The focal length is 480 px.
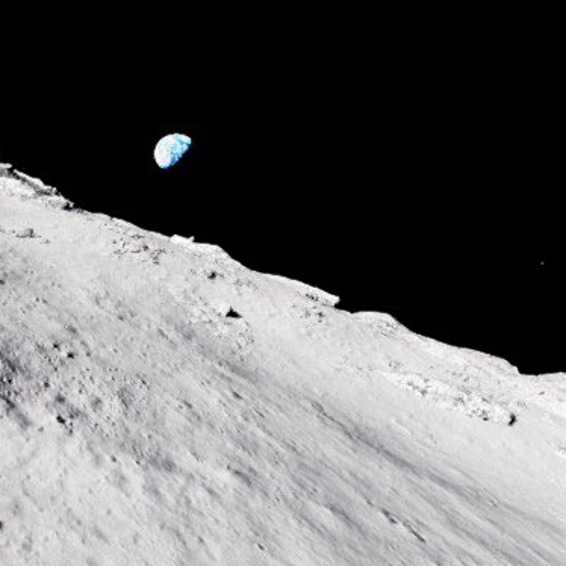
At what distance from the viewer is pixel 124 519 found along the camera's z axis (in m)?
12.9

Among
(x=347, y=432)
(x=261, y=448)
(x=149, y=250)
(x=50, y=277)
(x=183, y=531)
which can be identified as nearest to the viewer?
(x=183, y=531)

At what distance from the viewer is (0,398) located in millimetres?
16147

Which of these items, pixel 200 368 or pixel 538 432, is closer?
pixel 200 368

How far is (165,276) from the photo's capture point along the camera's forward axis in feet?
166

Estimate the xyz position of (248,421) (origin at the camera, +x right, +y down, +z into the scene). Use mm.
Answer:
(-1860, 7067, 24822)

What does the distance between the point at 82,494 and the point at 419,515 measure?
15.6 meters

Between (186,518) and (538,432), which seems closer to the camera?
(186,518)

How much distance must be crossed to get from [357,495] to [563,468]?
30.9 meters

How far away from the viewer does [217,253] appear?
7389 centimetres

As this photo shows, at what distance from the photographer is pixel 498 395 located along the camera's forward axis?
55008 mm

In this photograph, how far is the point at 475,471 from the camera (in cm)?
3832

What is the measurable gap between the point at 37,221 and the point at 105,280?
55.2 ft

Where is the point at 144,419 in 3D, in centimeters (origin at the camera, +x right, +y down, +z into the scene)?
(-579, 567, 1963)

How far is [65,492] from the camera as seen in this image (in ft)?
42.6

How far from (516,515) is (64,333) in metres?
29.6

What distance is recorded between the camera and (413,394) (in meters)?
49.6

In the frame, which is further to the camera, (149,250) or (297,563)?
(149,250)

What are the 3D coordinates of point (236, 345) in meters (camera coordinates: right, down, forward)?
(-4.27, 5.57, 42.68)

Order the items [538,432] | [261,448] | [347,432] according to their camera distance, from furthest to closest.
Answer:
[538,432]
[347,432]
[261,448]

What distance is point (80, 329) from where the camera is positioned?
27024 millimetres

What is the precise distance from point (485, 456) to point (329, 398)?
1343 centimetres

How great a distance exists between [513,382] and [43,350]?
55.7m
